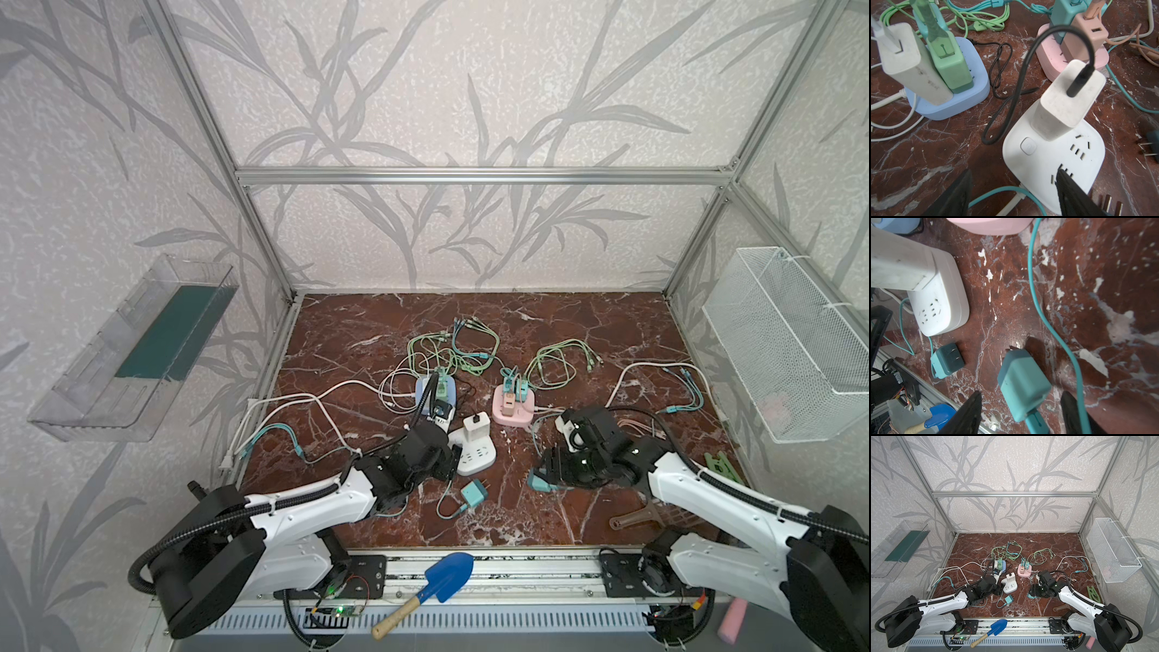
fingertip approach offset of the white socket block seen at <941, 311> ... 8 centimeters
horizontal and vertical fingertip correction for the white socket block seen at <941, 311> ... 9 centimeters to the left, then 4 centimeters up
